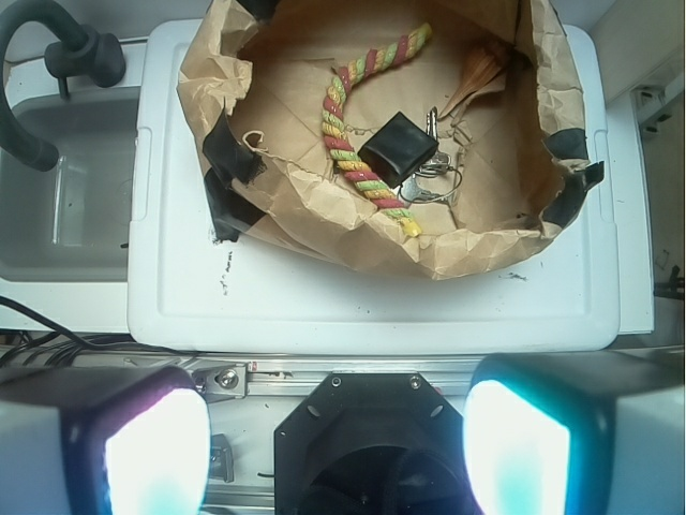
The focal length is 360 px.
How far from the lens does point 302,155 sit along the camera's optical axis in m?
0.29

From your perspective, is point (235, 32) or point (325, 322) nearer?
point (235, 32)

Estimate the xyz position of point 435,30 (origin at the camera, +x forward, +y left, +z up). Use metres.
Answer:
(0.296, -0.096, 0.202)

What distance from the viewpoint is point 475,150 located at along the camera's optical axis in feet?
0.95

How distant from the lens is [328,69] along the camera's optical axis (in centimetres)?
30.0

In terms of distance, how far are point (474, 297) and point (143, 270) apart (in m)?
0.28

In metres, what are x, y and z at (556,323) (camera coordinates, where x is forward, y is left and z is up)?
(0.288, -0.194, -0.051)

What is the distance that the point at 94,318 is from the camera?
312mm

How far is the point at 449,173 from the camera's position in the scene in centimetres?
28.9

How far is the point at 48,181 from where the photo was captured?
33.3 centimetres

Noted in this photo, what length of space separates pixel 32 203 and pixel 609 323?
1.804 feet

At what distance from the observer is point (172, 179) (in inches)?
11.84

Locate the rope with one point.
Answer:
(341, 145)

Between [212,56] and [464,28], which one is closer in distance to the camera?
[212,56]

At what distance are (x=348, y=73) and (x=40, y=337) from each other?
0.37 m

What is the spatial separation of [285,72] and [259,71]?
0.073 feet

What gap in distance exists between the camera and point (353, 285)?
0.29 m
